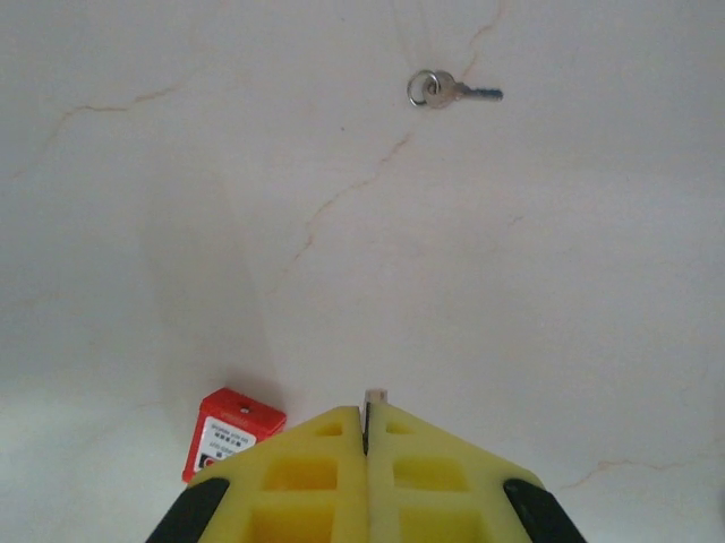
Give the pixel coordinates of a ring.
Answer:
[411, 93]

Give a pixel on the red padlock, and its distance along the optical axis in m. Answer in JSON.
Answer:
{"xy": [229, 430], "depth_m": 0.210}

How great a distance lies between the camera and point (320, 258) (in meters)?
0.214

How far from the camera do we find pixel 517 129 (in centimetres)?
18.9

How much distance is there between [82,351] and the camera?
252mm

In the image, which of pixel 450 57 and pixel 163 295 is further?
pixel 163 295

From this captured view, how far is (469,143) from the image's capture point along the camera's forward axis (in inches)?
7.66

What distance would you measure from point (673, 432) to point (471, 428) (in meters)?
0.081

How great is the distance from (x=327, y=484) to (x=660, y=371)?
0.563 feet

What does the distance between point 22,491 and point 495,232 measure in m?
0.316

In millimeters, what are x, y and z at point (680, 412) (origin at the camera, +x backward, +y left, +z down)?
(-181, -132, 58)

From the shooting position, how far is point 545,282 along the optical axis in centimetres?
19.1

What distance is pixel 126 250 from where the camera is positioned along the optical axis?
0.241m

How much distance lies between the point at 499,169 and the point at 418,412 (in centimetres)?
11.6

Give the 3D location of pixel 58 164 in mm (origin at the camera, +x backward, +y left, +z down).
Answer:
(-248, 170, -60)

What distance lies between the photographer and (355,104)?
20.5 centimetres

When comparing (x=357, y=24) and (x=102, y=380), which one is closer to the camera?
(x=357, y=24)

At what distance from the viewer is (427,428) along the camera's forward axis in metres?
0.081

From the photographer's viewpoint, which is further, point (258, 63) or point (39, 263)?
point (39, 263)
